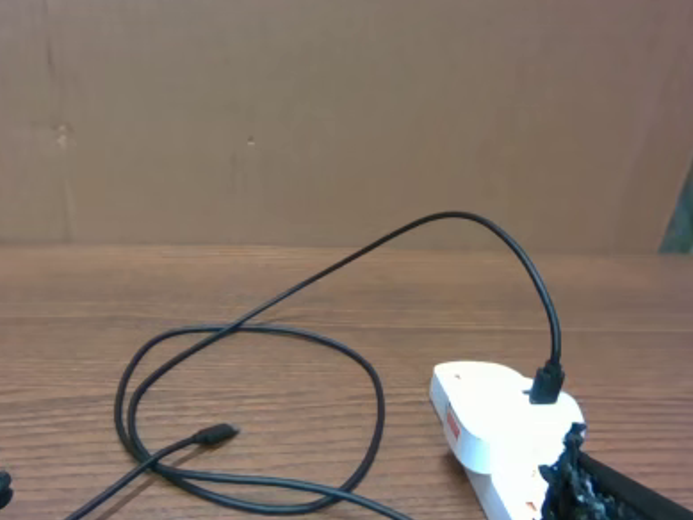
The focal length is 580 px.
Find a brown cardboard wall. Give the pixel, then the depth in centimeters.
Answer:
[239, 95], 56.8 centimeters

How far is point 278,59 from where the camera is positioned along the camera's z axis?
1.841ft

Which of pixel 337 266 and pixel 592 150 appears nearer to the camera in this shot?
pixel 337 266

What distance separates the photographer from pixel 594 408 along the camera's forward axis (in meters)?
0.426

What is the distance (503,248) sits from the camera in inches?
26.61

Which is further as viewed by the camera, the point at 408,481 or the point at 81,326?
the point at 81,326

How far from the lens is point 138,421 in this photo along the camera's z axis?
0.358 meters

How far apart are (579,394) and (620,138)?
1.084ft

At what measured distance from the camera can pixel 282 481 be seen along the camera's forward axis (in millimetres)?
323

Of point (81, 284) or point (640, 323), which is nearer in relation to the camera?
point (81, 284)

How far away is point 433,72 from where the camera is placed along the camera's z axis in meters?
0.590

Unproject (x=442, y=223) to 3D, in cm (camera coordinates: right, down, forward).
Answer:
(10.4, -4.0, 66.0)

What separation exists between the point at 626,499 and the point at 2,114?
61.9 cm

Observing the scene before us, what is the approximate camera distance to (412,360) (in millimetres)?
457

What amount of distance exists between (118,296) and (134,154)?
0.160m

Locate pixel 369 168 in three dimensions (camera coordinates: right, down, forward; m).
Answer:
(0.022, -0.097, 0.620)

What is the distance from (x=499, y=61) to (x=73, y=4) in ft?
1.356

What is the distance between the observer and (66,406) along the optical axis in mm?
362
